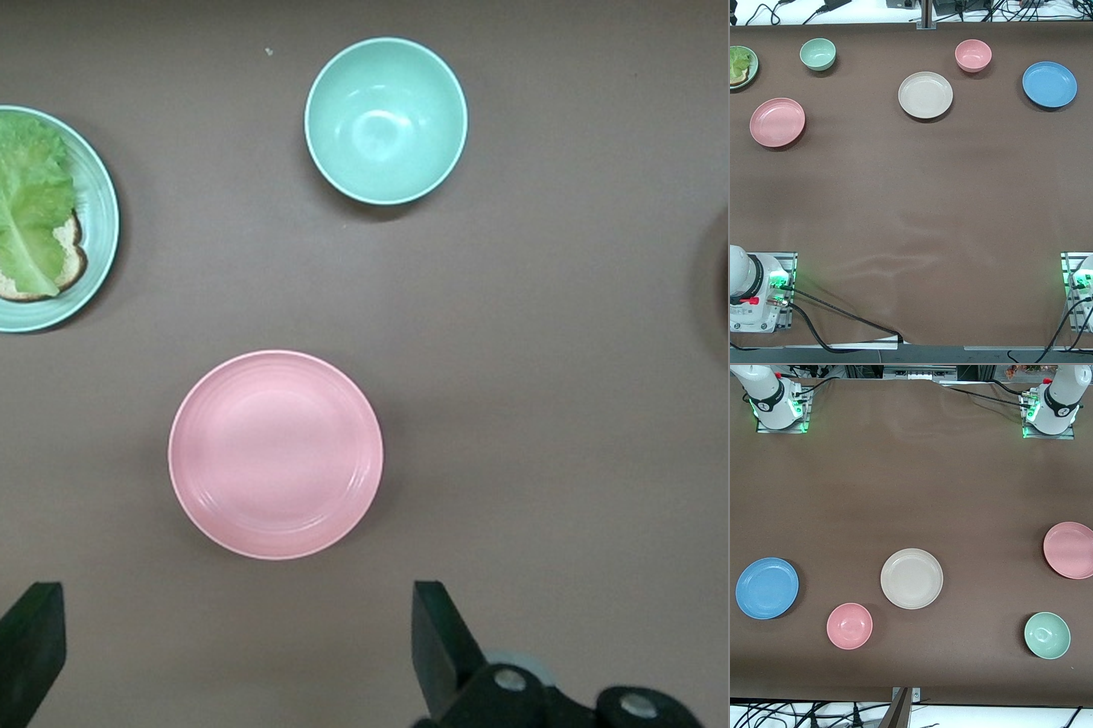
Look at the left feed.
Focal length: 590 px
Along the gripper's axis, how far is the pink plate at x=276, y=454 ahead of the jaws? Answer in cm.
39.8 centimeters
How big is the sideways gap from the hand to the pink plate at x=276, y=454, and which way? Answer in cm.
0.9 centimeters to the right
